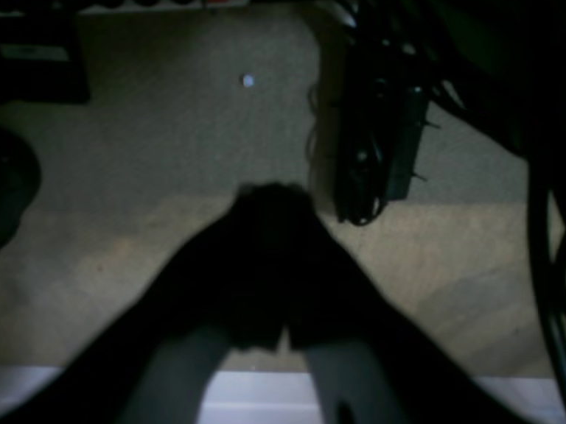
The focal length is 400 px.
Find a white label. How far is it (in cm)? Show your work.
Position in the image: (53, 53)
Edges: (0, 51), (67, 54)
Apparent size = sqrt((67 - 0)^2 + (54 - 51)^2) = 67 px
Physical size: about 9.5 cm
Distance from the camera = focal length * physical size / apparent size = 400 * 9.5 / 67 = 56.7 cm
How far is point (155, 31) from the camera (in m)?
0.559
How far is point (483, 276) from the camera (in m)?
0.871
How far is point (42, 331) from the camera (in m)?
1.004
